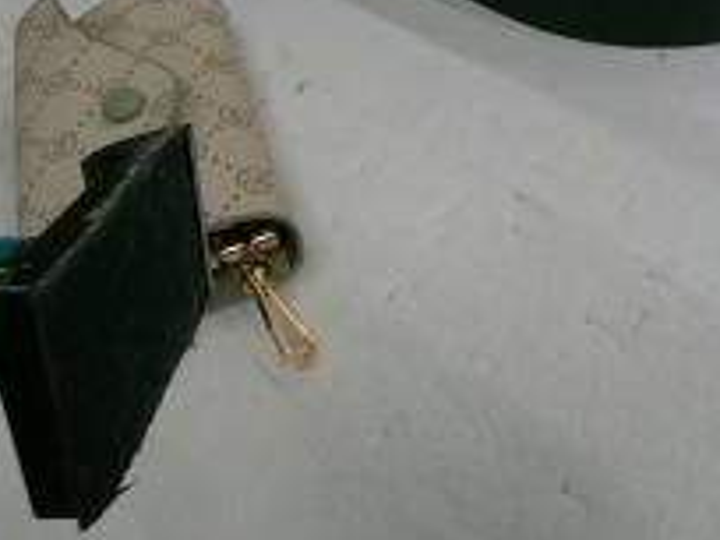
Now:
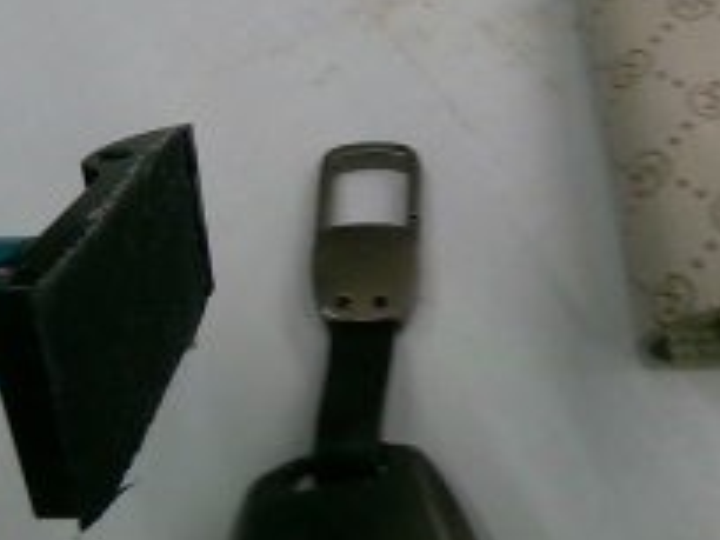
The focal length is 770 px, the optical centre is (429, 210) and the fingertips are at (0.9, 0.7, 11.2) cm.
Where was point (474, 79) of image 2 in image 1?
out of view
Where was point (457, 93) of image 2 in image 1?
out of view
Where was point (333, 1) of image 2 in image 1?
out of view
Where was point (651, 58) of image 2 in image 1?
[28, 131]
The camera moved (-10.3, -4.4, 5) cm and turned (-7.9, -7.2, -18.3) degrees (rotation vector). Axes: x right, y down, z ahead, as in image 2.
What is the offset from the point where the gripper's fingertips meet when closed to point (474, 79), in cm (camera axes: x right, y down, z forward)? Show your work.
In image 1: out of view, so can't triangulate
Depth ≈ 17.2 cm
Right of the camera = (x - centre x) × depth / focal length = (474 - 429) × 17.2 / 770 = 1.0 cm
Down from the camera = (y - centre y) × depth / focal length = (79 - 210) × 17.2 / 770 = -2.9 cm
From the fingertips = (right, down, depth) - fingertips = (1.0, -2.9, 17.2) - (0.9, 0.7, 11.2) = (0.1, -3.6, 6.0) cm
Would closing now pinch that exact spot? no
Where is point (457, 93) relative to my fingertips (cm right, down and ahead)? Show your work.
In image 1: out of view, so can't triangulate
Depth ≈ 17.0 cm
Right of the camera = (x - centre x) × depth / focal length = (457 - 429) × 17.0 / 770 = 0.6 cm
Down from the camera = (y - centre y) × depth / focal length = (93 - 210) × 17.0 / 770 = -2.6 cm
From the fingertips = (right, down, depth) - fingertips = (0.6, -2.6, 17.0) - (0.9, 0.7, 11.2) = (-0.3, -3.3, 5.8) cm
Would closing now pinch that exact spot? no
